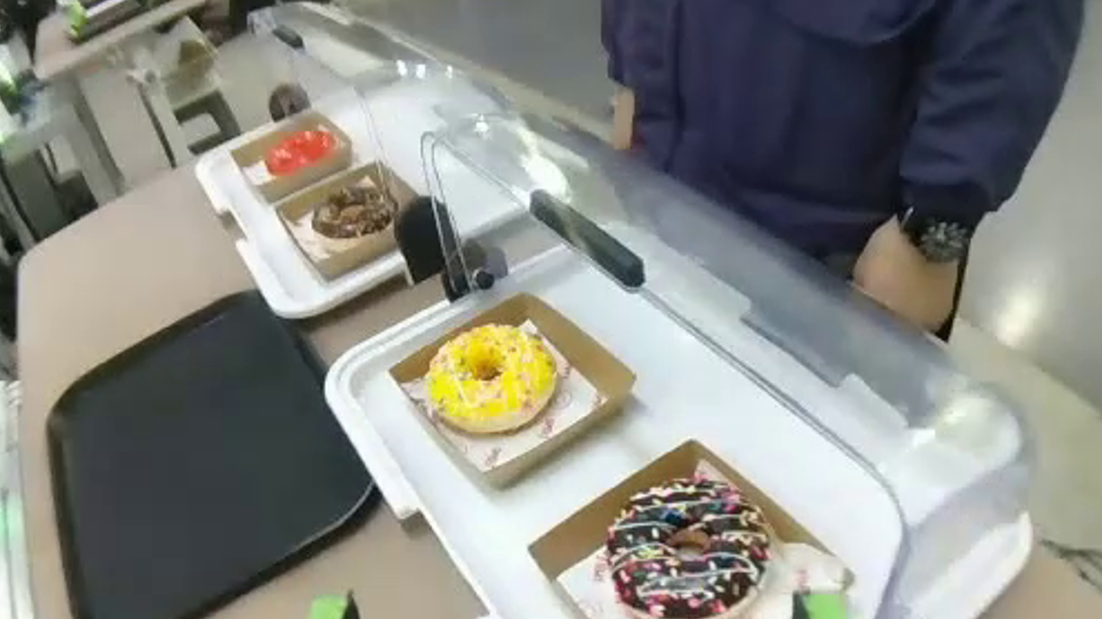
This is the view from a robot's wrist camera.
Would the gripper, opening to 0.2 m, be too small for the yellow donut? Answer yes or no.
no
Direction check: does moving the black tray near (203,466) to the brown cardboard holder near (611,377) mean going left or right in the image?
right
Tell me the move, in the camera's own directions (left/right, up/down, forward/back), that brings the black tray near (203,466) to where the yellow donut near (490,379) is. Report lengths in m.
0.236 right, 0.072 up, 0.039 back
